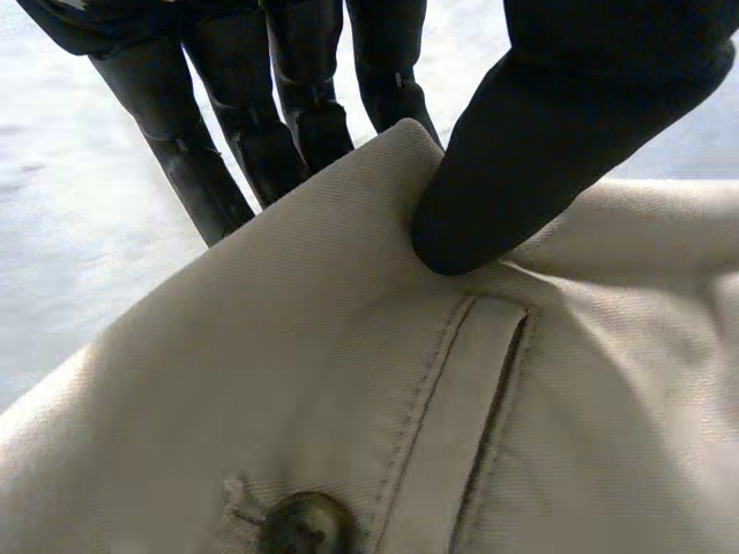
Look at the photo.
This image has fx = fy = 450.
Which is the closer of the two, the spot at column 12, row 254 or the spot at column 678, row 134?

The spot at column 12, row 254

Determine the distance from the spot at column 706, row 147 to the spot at column 120, row 140.

46.2 inches

Looking at this photo, is the spot at column 706, row 147 or the spot at column 120, row 140 farther from where the picture was taken?

The spot at column 706, row 147

How much distance separates the camera from the spot at column 114, row 110?

24.4 inches

Depth reading at the spot at column 113, row 114?

24.2 inches

How far is the spot at column 114, row 110 from the spot at column 13, row 272?

10.1 inches

Say the depth of the spot at column 13, row 272.

20.1 inches

